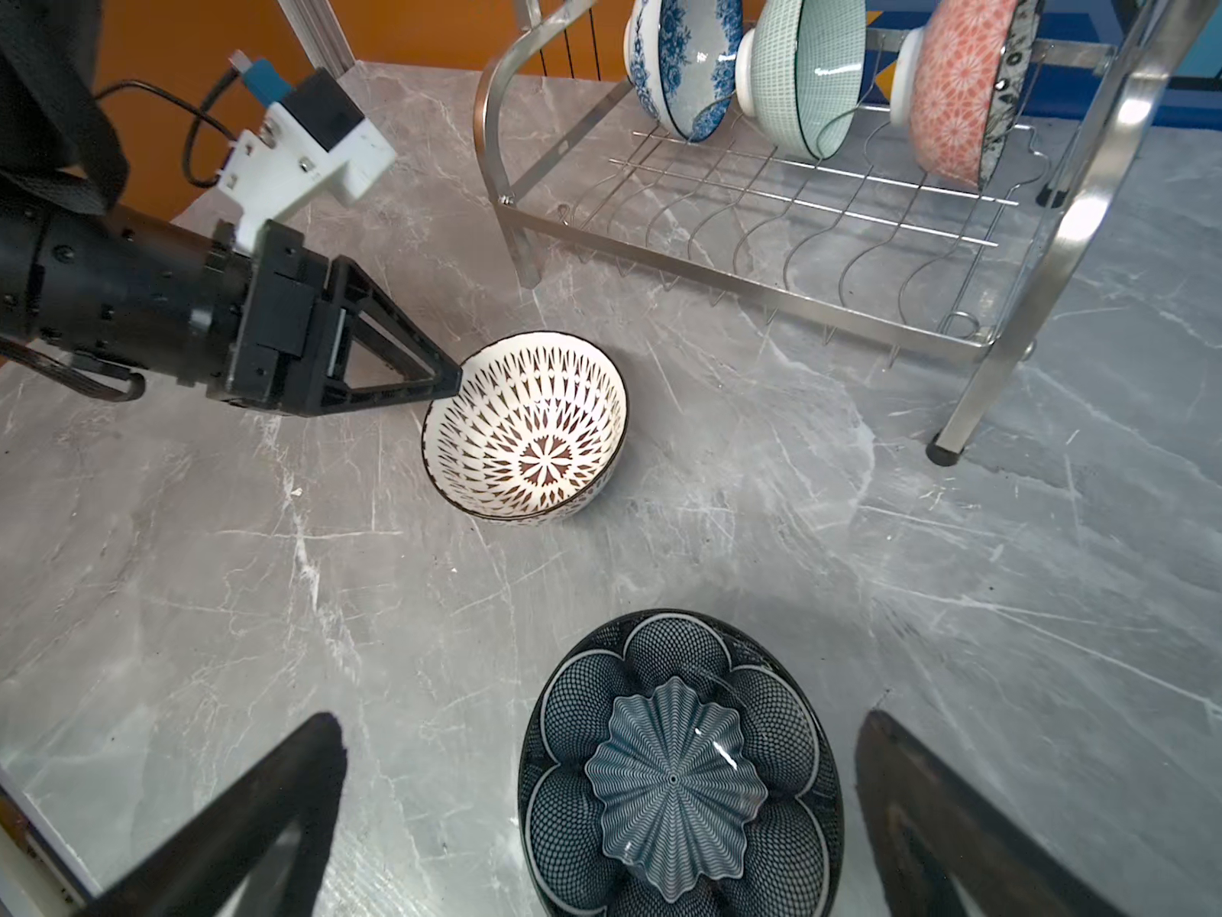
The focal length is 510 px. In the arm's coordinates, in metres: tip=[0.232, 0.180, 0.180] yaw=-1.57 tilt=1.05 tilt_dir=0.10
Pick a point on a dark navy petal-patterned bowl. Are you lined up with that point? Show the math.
Dark navy petal-patterned bowl: pixel (678, 770)
Going straight down, the gripper lands at: (664, 780)
Offset right in the image ~ 0.007 m
Offset up in the image ~ 0.004 m
Image right, in the arm's axes = (cos(yaw), sin(yaw)) = (cos(-1.57), sin(-1.57)) = (0.001, -1.000)
Image up, in the arm's axes = (-sin(yaw), cos(yaw)) = (1.000, 0.001)
Move = offset right * image right + offset up * image up = 0.007 * (0.001, -1.000) + 0.004 * (1.000, 0.001) = (0.004, -0.007) m
Goal = tip + move = (0.232, 0.180) + (0.004, -0.007) = (0.236, 0.173) m
Distance to move = sqrt(0.004**2 + (-0.007)**2) = 0.008 m
Lined up (within 0.02 m)? 0.008 < 0.02, so yes
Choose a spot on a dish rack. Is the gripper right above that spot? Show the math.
Dish rack: pixel (1068, 238)
Going straight down, the gripper lands at: (664, 780)
Offset right in the image ~ 0.168 m
Offset up in the image ~ 0.156 m
Image right, in the arm's axes = (cos(yaw), sin(yaw)) = (cos(-1.57), sin(-1.57)) = (0.001, -1.000)
Image up, in the arm's axes = (-sin(yaw), cos(yaw)) = (1.000, 0.001)
Move = offset right * image right + offset up * image up = 0.168 * (0.001, -1.000) + 0.156 * (1.000, 0.001) = (0.156, -0.168) m
Goal = tip + move = (0.232, 0.180) + (0.156, -0.168) = (0.388, 0.012) m
Distance to move = sqrt(0.156**2 + (-0.168)**2) = 0.229 m
Lined up (within 0.02 m)? 0.229 >= 0.02, so no
